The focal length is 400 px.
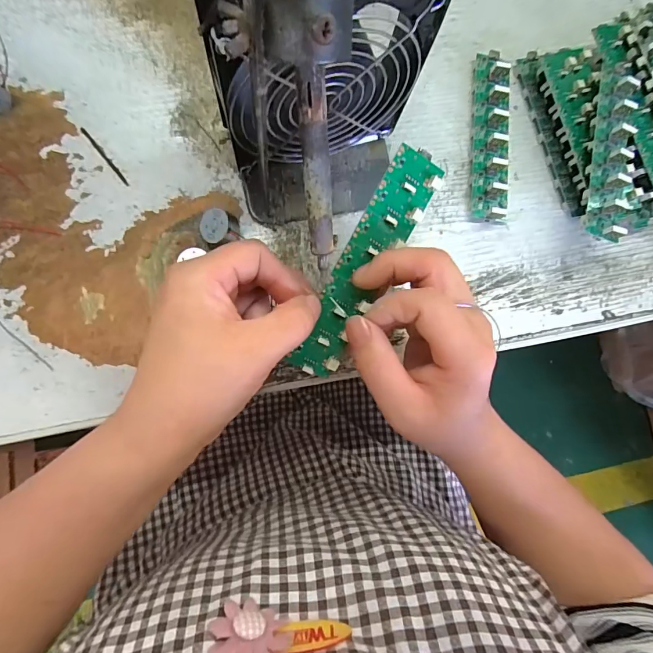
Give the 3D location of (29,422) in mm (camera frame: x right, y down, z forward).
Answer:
(-188, 61, 253)

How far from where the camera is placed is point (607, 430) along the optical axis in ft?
3.33

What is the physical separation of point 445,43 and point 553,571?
40.4cm

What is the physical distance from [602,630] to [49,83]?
507 mm

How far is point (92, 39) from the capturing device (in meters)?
0.29

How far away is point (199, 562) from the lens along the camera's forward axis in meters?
0.23

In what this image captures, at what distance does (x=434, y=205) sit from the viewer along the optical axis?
30.6 centimetres

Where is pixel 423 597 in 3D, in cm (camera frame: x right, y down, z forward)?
(4.9, 13.8, 20.2)

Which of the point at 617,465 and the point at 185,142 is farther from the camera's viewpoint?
the point at 617,465

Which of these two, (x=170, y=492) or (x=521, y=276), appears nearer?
(x=521, y=276)

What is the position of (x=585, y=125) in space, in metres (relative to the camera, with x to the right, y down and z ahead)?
(0.198, -0.153, 0.305)

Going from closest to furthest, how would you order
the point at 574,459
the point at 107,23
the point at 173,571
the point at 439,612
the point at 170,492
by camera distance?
the point at 439,612, the point at 173,571, the point at 107,23, the point at 170,492, the point at 574,459

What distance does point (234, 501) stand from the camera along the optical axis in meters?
0.37

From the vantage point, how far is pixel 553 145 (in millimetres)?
316

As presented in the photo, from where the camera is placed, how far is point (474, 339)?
0.640 feet

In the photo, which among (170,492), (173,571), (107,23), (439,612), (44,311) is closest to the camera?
(439,612)

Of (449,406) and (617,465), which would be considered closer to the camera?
(449,406)

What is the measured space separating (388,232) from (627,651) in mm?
270

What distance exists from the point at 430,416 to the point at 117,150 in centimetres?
27.4

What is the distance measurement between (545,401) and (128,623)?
1061mm

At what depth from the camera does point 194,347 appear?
173 millimetres

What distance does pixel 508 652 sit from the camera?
182 millimetres

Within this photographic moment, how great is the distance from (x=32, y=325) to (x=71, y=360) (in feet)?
0.12
